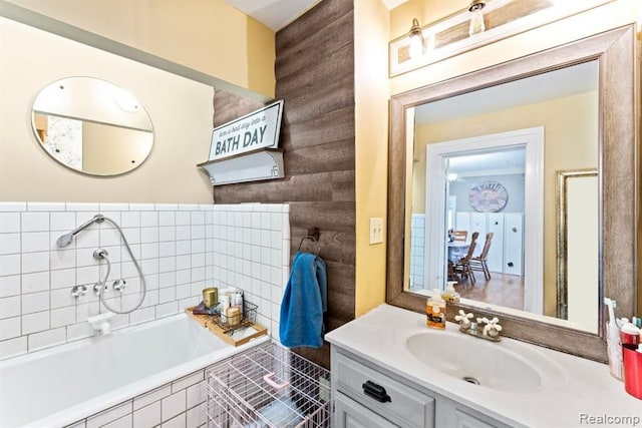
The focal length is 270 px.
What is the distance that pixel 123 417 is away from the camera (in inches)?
48.4

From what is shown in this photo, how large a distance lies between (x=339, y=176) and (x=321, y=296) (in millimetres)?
612

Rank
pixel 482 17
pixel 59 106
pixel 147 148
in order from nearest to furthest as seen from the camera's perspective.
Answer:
pixel 482 17
pixel 59 106
pixel 147 148

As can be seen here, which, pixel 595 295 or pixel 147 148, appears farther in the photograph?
pixel 147 148

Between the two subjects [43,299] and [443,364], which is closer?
[443,364]

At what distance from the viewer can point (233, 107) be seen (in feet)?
7.31

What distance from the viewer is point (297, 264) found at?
1401mm

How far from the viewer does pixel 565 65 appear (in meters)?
1.01

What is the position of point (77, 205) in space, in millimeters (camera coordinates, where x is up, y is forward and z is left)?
(51, 1715, 1546)

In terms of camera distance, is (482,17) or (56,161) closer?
(482,17)

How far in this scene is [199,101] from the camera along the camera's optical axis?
2410 mm

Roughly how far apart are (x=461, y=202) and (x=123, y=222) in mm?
2155

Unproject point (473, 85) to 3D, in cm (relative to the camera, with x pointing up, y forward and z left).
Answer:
(58, 121, -69)

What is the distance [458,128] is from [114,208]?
7.18ft

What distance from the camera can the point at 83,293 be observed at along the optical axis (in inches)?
68.4

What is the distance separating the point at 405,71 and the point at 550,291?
3.95 feet

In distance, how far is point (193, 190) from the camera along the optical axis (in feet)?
7.82

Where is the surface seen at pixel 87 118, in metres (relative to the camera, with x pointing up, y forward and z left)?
(0.66, 1.88, 1.63)

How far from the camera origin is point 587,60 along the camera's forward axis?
0.97 m

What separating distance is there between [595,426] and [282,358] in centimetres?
138

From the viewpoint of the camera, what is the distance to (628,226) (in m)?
0.89

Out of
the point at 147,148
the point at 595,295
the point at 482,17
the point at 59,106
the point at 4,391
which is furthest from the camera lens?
the point at 147,148

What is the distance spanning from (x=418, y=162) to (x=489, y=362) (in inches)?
37.4
